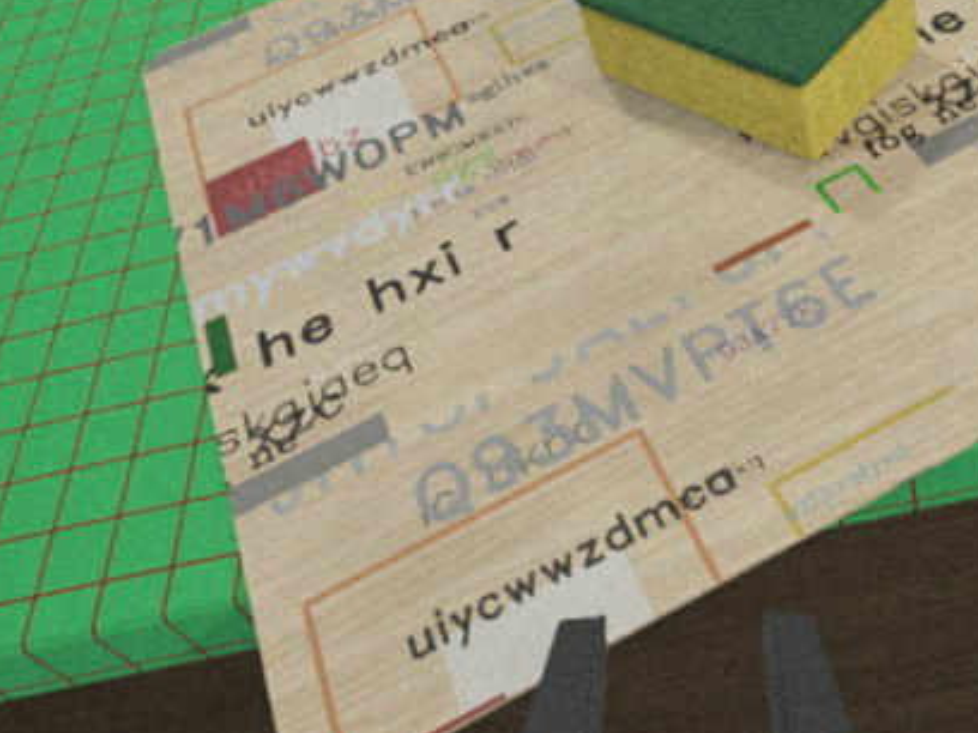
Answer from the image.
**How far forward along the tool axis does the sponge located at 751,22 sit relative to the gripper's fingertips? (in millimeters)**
258 mm.

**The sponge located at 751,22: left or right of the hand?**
Right.

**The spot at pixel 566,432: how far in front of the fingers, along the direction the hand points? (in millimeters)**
181 mm.

